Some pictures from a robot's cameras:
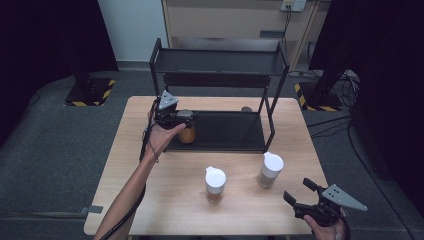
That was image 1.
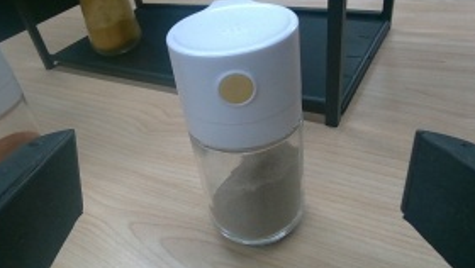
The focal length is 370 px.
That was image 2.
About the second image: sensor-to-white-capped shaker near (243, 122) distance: 16.0 cm
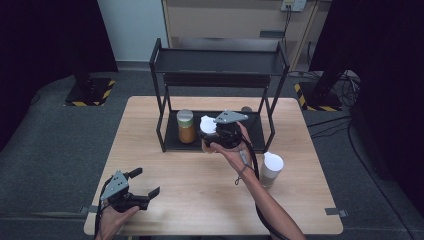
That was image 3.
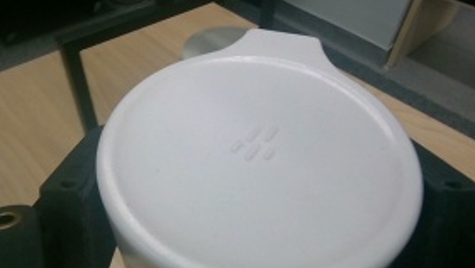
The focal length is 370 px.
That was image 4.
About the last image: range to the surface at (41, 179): 30.8 cm
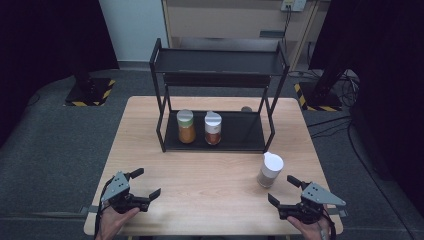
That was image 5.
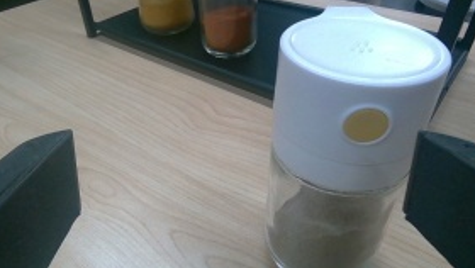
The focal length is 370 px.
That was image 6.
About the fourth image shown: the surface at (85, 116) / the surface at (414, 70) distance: 168.3 cm
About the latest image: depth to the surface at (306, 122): 13.5 cm
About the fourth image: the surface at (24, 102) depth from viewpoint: 37.5 cm
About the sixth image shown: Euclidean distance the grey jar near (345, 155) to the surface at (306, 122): 1.8 cm
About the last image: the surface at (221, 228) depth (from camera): 23.3 cm
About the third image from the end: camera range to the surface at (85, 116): 25.6 cm
